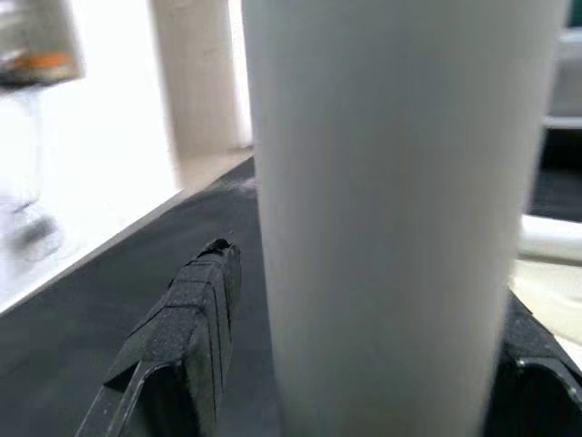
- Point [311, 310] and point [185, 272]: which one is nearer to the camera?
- point [311, 310]
